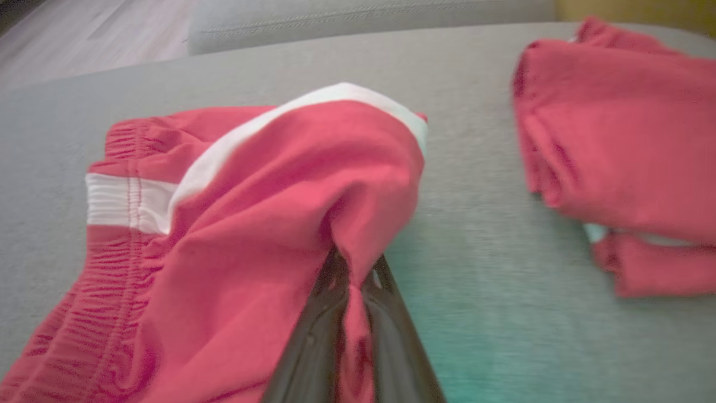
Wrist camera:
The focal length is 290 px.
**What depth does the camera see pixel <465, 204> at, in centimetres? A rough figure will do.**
15 centimetres

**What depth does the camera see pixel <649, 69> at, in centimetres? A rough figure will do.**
15 centimetres

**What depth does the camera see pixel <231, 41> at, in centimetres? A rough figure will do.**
42 centimetres

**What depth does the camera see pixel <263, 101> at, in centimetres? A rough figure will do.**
22 centimetres

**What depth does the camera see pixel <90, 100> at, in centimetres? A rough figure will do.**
25 centimetres

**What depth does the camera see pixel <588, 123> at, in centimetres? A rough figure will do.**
15 centimetres

